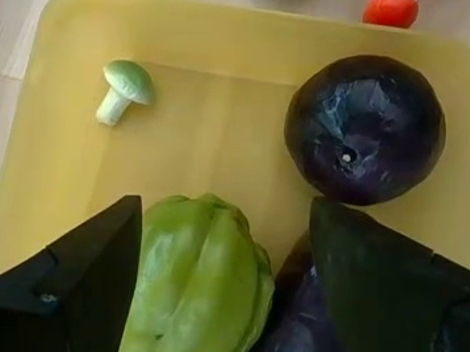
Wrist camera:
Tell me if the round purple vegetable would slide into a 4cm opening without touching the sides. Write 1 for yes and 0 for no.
0
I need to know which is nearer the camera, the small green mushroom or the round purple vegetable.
The round purple vegetable
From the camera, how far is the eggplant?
18.2cm
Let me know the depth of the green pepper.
16.9cm
